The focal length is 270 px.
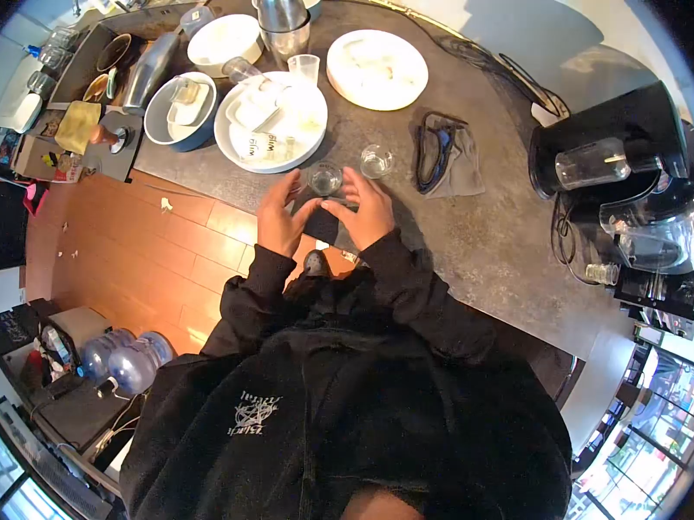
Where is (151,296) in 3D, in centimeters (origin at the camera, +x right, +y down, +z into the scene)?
(-104.5, 18.6, 113.9)

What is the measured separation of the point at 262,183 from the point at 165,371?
32.7 cm

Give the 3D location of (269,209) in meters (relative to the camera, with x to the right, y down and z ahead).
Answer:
(-0.100, -0.067, 0.335)

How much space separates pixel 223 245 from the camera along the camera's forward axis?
1277 millimetres

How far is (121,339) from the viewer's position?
1.047m

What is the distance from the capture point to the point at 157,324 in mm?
1199

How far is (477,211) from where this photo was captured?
1.524ft

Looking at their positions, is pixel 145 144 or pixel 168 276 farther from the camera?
pixel 168 276

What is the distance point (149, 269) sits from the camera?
111.7cm

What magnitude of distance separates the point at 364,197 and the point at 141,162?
17.79 inches

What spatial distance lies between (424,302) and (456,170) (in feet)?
0.870

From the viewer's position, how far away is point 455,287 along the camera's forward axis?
474 mm

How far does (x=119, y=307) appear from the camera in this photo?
1136mm

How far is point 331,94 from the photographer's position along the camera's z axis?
16.57 inches

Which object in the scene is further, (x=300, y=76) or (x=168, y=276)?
(x=168, y=276)

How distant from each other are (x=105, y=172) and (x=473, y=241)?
0.798m

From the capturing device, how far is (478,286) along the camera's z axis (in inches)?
18.77

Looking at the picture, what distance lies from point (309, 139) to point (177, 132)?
256 millimetres

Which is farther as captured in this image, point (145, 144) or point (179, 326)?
point (179, 326)

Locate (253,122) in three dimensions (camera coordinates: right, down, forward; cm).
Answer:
(-15.2, -23.3, 38.6)

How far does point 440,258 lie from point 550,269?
308 mm
